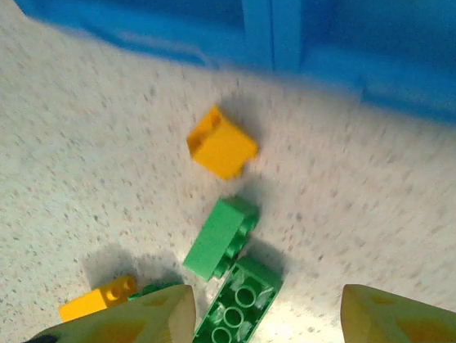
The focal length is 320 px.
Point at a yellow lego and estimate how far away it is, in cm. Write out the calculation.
Location: (221, 142)
Edge pixels: (203, 165), (238, 126)
Apparent size = √((238 - 203)² + (165 - 126)²) = 52 px
Actual size ≈ 3.2 cm
Distance = focal length · actual size / apparent size = 320 · 3.2 / 52 = 19.7 cm
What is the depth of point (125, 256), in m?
0.24
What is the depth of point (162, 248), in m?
0.23
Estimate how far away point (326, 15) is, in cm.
17.0
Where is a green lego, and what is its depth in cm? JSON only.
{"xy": [237, 312], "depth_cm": 19.9}
